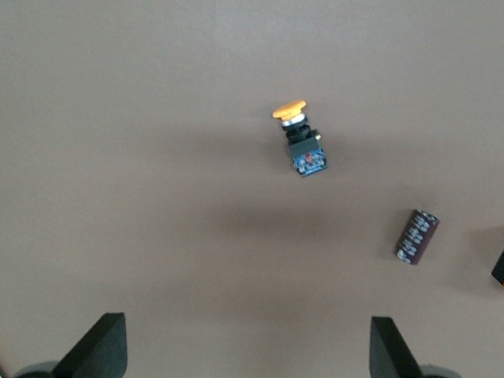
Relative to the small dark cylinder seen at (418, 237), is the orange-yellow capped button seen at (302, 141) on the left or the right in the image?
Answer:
left
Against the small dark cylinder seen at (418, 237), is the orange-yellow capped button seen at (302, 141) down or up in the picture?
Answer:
up
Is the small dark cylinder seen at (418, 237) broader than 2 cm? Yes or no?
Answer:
yes
